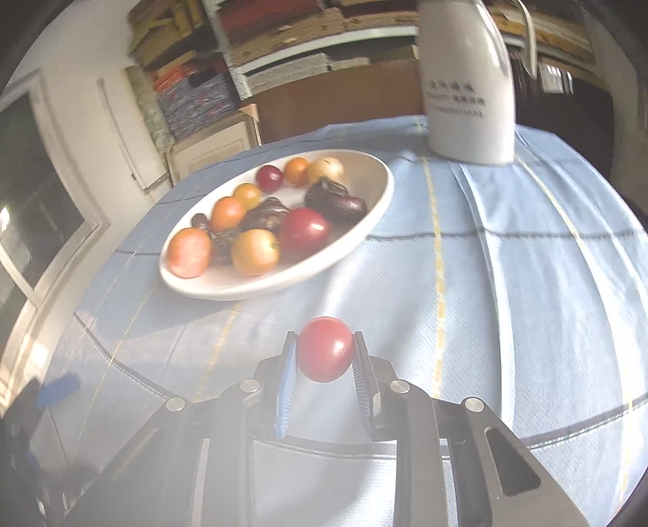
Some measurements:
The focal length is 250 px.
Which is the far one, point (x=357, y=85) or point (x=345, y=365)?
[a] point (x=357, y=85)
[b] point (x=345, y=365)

a

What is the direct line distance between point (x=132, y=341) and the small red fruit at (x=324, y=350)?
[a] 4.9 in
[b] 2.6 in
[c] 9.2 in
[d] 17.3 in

c

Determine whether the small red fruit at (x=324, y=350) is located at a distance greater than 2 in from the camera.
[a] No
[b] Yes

b

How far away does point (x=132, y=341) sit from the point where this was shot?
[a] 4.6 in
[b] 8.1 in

b

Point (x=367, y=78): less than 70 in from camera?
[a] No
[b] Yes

b

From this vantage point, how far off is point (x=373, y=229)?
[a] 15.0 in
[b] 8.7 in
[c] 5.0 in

b

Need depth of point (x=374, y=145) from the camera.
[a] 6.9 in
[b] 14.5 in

b

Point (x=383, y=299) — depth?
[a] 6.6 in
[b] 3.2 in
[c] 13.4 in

a

